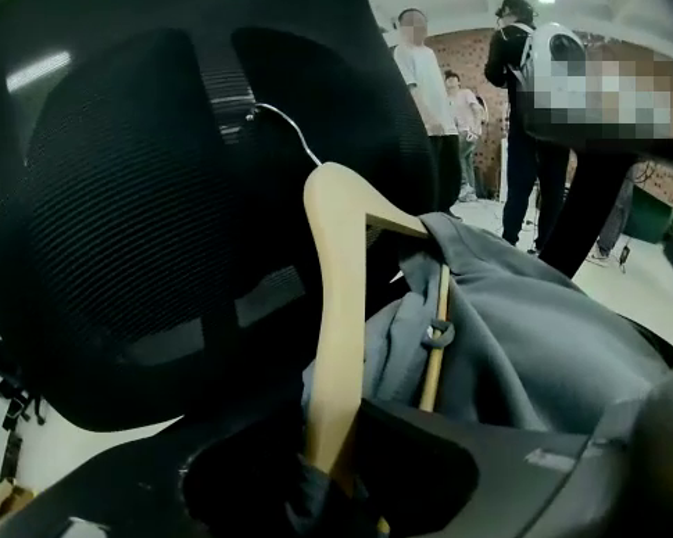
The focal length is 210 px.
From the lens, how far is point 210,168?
0.115m

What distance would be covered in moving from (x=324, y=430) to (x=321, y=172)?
13.8 cm

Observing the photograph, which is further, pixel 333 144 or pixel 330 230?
pixel 333 144

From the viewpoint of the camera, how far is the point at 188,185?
107mm

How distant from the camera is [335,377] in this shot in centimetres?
8.9

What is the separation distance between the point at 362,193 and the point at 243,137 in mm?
89

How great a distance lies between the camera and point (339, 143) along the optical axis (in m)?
0.178

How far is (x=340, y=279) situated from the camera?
0.351 feet

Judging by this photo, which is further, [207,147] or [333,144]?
[333,144]

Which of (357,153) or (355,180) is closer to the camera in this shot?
(355,180)

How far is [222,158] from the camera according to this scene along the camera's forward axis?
0.374 ft

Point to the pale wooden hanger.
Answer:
[339,296]

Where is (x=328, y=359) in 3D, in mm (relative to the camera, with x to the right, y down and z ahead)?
(-3, 42, 91)

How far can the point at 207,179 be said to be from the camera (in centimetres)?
11.5

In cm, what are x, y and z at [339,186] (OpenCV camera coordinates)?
(0.2, -5.2, 12.8)

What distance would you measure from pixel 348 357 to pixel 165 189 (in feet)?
0.452

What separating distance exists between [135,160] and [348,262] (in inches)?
5.43

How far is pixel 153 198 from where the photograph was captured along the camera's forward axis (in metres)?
0.092
